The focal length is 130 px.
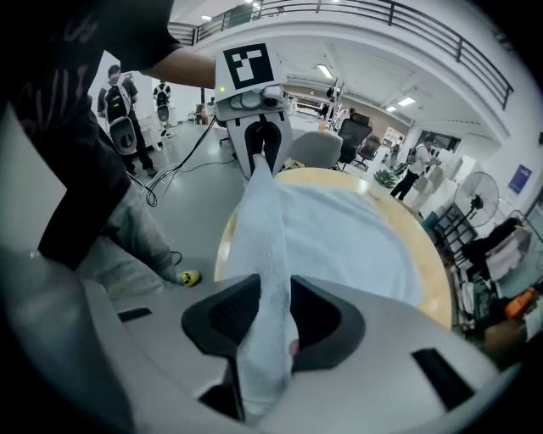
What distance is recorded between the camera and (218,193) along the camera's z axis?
1.419 m

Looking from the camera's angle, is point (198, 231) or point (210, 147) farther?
point (210, 147)

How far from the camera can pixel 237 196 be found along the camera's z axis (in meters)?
1.432

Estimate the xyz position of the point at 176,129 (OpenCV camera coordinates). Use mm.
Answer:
(-3346, -2853, 3196)

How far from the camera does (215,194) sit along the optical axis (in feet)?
4.599

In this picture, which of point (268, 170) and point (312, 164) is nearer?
point (268, 170)

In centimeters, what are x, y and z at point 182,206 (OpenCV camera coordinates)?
(-100.8, -8.1, 121.7)

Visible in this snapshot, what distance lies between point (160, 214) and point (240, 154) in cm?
149.3

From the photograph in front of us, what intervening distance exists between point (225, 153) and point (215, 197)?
48.30 inches

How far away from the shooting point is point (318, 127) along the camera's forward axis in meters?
1.072

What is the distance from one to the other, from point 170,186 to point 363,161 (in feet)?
17.469

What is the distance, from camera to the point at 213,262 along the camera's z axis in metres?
0.910

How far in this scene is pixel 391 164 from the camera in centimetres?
450.0

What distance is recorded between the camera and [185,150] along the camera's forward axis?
2111 millimetres

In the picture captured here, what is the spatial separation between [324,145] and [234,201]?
40.74 inches

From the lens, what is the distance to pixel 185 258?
2.873 ft

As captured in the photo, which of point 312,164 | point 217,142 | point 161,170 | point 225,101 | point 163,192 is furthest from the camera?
point 217,142
